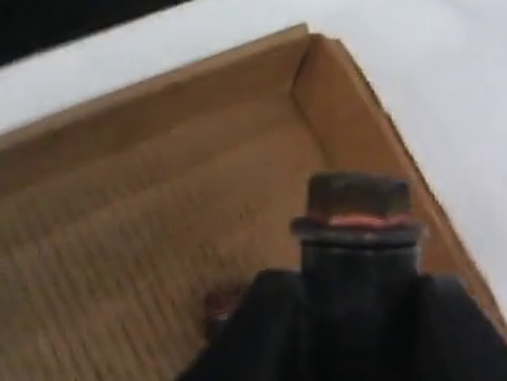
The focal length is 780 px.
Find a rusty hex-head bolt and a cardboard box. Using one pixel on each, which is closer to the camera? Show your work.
Rusty hex-head bolt: at (338, 198), depth ~ 11.1 cm
Cardboard box: at (22, 279), depth ~ 24.8 cm
Depths: 11.1 < 24.8
Closer to the camera: rusty hex-head bolt
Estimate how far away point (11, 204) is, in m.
0.26
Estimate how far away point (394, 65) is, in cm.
32.6
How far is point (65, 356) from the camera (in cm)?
24.3
